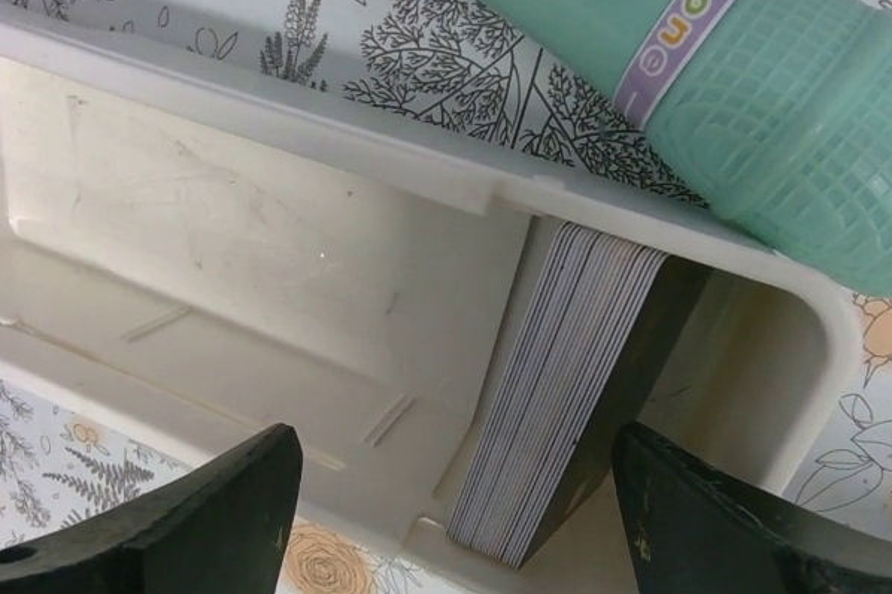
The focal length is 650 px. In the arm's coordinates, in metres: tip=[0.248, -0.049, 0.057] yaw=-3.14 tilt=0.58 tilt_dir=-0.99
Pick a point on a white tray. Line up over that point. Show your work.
White tray: pixel (223, 254)
Where the gripper would land: (516, 356)
Error right in the image ≈ -0.100 m
Error up in the image ≈ 0.025 m
Image right, in the arm's axes = (cos(yaw), sin(yaw)) = (cos(-3.14), sin(-3.14)) = (-1.000, -0.002)
Image up, in the arm's axes = (-sin(yaw), cos(yaw)) = (0.002, -1.000)
Move = error right × image right + error up × image up = -0.100 × (-1.000, -0.002) + 0.025 × (0.002, -1.000) = (0.100, -0.025) m
Goal = tip + move = (0.248, -0.049) + (0.100, -0.025) = (0.348, -0.074) m
Distance to move = √(0.100² + (-0.025)²) = 0.103 m
Lined up already (within 0.02 m)? 0.103 ≥ 0.02, so no
